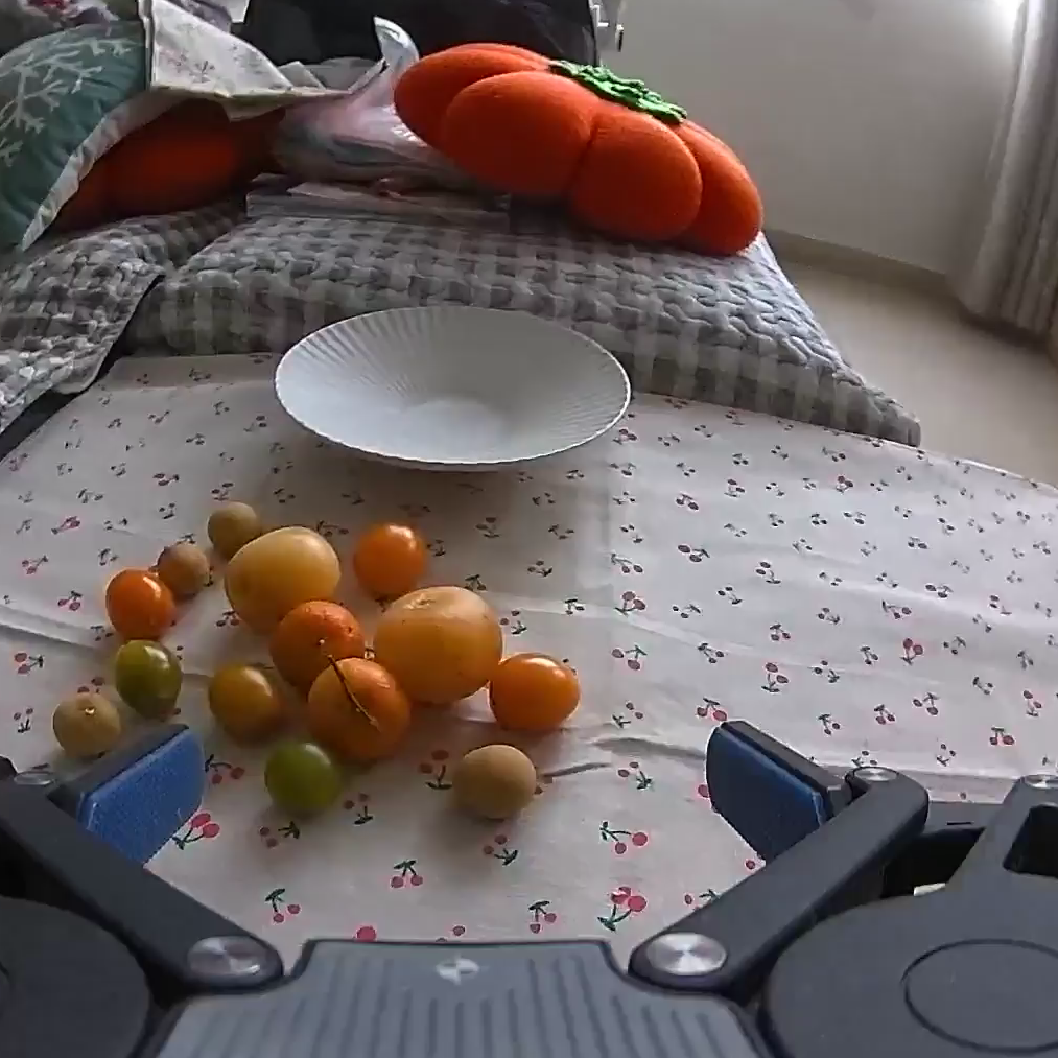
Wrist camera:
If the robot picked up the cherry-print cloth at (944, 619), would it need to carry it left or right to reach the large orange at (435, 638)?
left
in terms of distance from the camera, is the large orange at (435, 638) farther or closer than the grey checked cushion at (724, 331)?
closer
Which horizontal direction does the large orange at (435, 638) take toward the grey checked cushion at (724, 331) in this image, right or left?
right
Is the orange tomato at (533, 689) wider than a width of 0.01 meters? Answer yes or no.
yes
